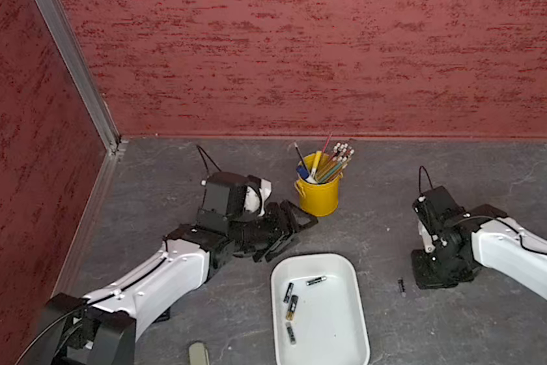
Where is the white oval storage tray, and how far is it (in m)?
(316, 300), 0.944 m
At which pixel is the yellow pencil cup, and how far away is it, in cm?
(323, 198), 104.2 cm
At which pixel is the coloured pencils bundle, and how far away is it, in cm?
(328, 163), 98.5 cm
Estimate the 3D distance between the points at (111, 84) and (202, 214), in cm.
61.1
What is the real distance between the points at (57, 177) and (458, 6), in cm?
92.7
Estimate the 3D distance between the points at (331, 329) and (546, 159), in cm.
72.6
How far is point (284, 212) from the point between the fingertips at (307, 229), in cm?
9.4
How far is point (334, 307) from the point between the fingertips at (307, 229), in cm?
17.7
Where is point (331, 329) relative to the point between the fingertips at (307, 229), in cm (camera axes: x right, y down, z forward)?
4.7, 19.5, 3.4
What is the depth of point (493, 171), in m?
1.178
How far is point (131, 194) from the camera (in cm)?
112.4
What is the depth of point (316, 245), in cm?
103.8
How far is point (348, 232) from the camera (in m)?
1.057
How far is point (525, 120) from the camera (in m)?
1.232
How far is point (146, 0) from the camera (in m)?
0.968
